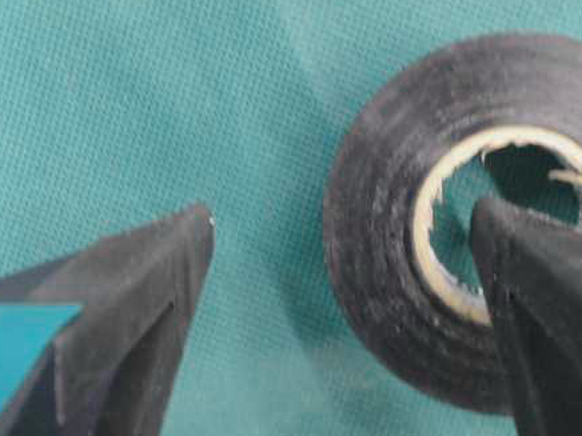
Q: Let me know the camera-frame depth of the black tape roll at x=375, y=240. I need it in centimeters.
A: 15.5 centimeters.
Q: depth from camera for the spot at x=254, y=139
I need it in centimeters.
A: 17.3 centimeters.
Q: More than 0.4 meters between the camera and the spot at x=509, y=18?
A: No.
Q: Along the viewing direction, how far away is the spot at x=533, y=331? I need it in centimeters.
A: 13.3 centimeters.
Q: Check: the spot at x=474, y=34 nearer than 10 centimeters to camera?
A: No.
